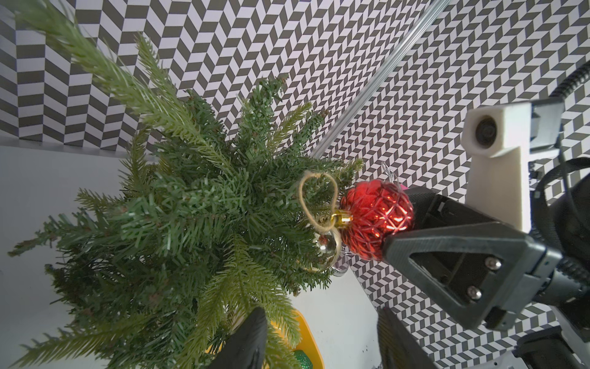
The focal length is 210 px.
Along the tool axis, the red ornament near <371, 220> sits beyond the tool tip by 4.7 centimetres.
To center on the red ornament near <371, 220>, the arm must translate right.
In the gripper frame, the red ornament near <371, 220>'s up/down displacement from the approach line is 1.4 centimetres up.
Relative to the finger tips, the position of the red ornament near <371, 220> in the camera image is higher.
